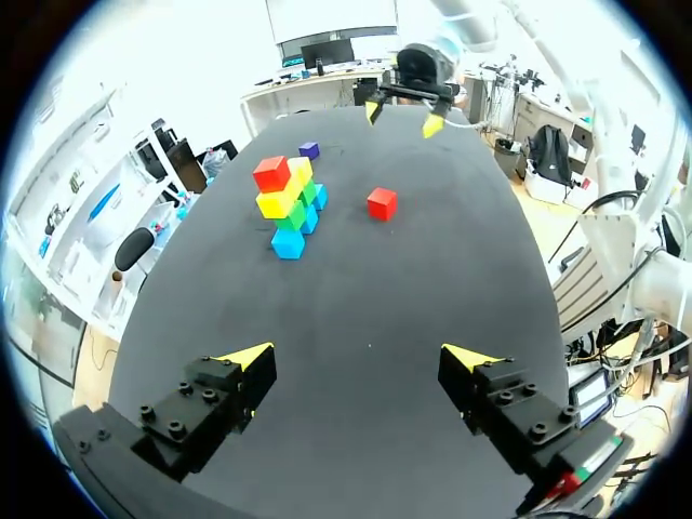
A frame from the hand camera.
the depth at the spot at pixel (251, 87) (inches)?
around 84.5 inches
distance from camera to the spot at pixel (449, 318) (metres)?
around 0.222 metres
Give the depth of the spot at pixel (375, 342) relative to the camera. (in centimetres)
around 21.9 centimetres
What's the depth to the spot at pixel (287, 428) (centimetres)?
around 17.1 centimetres
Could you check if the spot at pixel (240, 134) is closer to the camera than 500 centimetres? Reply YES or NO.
YES
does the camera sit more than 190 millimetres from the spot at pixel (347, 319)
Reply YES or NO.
YES
